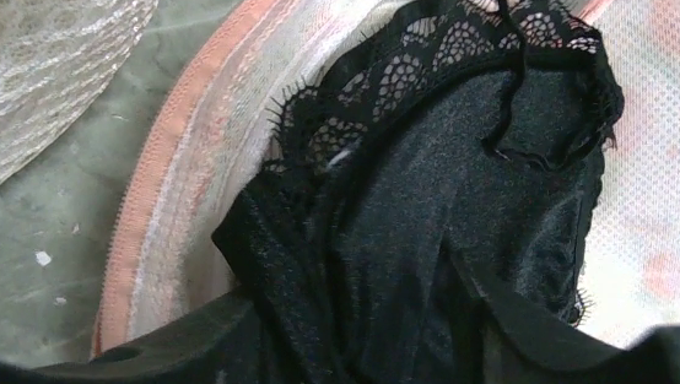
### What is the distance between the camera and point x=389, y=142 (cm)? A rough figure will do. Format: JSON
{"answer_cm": 14}

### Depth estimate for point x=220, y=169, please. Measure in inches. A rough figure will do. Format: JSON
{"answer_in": 4}

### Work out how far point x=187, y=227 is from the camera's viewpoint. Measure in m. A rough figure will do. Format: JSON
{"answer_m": 0.11}

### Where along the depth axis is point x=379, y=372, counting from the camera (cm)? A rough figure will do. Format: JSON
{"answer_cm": 13}

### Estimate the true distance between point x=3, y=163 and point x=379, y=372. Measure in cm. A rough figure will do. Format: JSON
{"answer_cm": 9}

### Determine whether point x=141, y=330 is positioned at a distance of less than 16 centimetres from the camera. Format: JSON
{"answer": true}

